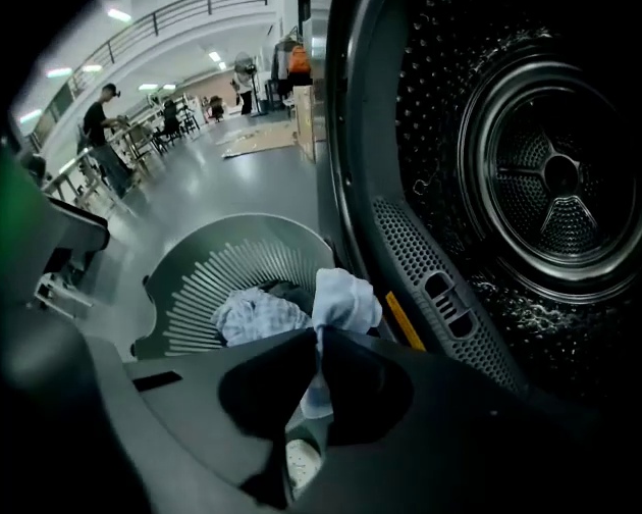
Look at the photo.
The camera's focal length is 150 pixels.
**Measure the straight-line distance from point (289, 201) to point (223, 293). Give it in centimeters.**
approximately 52.1 cm

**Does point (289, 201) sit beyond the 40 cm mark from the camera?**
yes

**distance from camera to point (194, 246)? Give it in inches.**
approximately 9.9 in

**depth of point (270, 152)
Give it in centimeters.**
approximately 107.5 cm

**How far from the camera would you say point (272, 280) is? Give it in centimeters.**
approximately 44.0 cm

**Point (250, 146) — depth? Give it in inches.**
approximately 47.3 in

